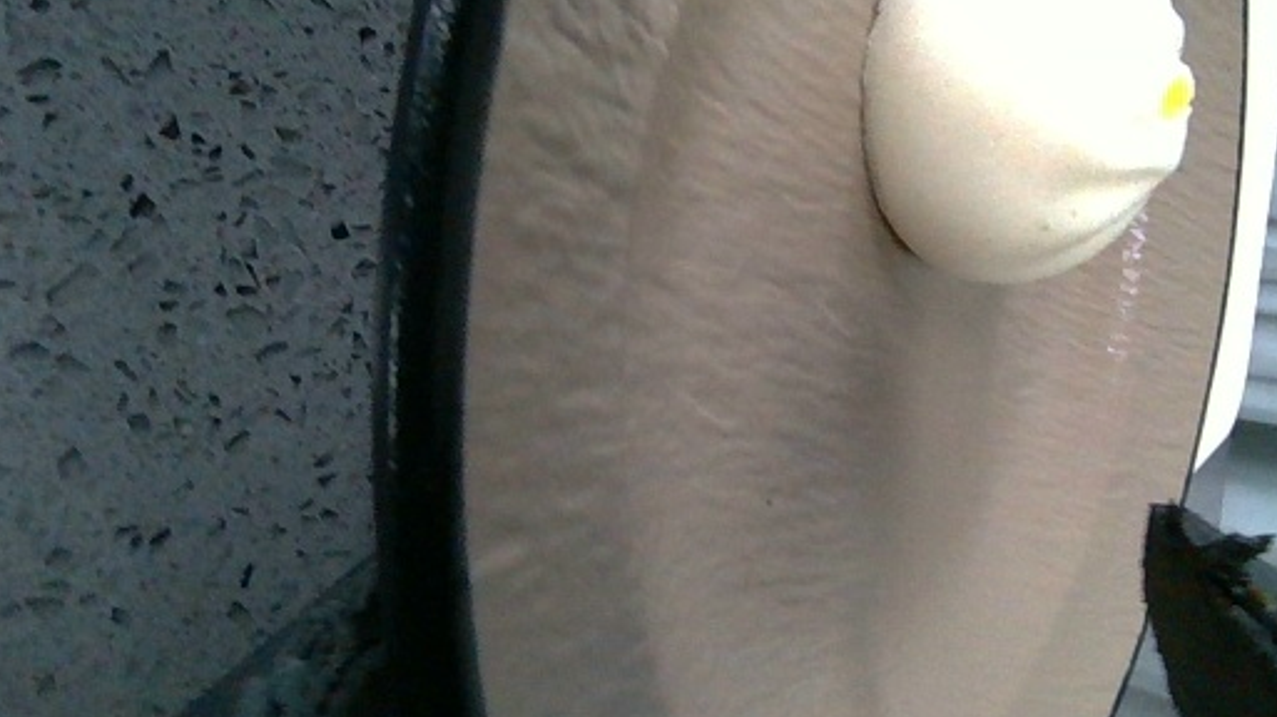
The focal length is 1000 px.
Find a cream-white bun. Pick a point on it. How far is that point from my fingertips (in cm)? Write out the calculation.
Where the fingertips would meet: pixel (788, 533), depth ≈ 10.0 cm
Cream-white bun: pixel (1026, 80), depth ≈ 12.4 cm
Forward = object depth - fingertip depth = 12.4 - 10.0 = 2.4 cm
Right of the fingertips ≈ 3.2 cm
Down from the fingertips ≈ -5.1 cm
Total distance = sqrt(forward^2 + right^2 + down^2) = sqrt(2.4^2 + 3.2^2 + (-5.1)^2) = 6.5 cm
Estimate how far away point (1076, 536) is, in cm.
20.8
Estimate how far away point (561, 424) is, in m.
0.076
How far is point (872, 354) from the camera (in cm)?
15.6
